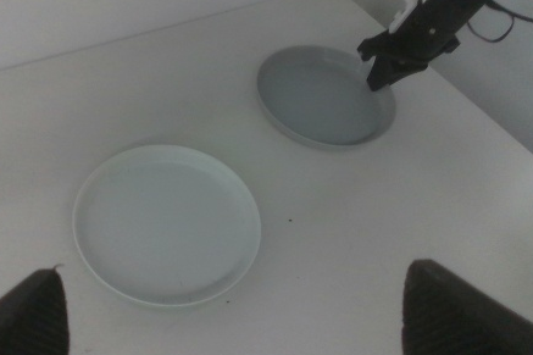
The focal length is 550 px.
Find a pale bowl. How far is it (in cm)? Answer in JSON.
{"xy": [166, 223], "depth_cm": 58.2}
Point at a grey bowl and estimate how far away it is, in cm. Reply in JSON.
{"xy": [327, 98], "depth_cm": 75.5}
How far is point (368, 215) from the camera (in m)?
0.636
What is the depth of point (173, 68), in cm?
75.7
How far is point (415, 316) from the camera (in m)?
0.112
